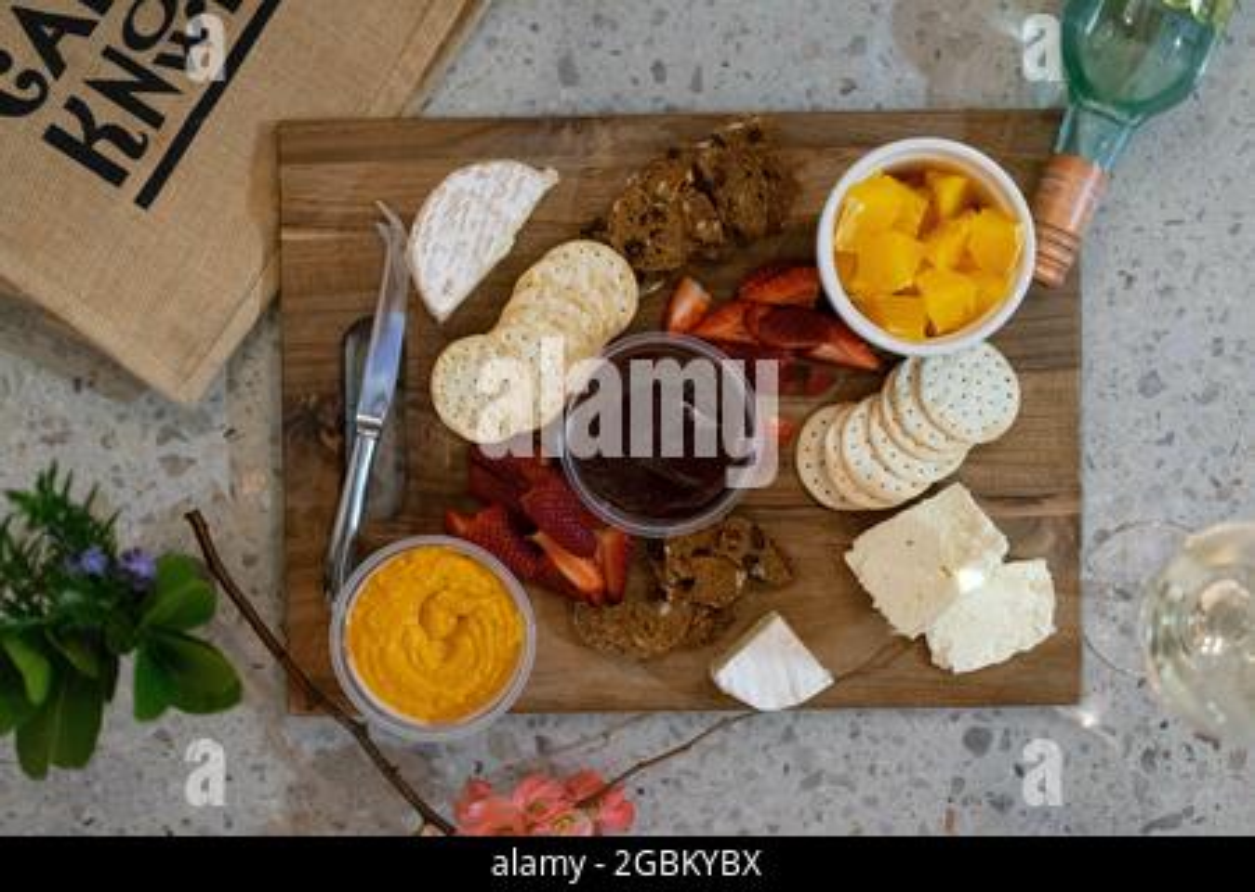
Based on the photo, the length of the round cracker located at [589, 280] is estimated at 52 millimeters.
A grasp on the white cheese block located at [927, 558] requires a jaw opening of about 70 millimeters.
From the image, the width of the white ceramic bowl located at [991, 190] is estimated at 105 millimeters.
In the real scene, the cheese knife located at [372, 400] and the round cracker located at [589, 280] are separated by 125 millimeters, point to point.
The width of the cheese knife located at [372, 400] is 17 millimeters.
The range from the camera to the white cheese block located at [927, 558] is 1047 millimeters.
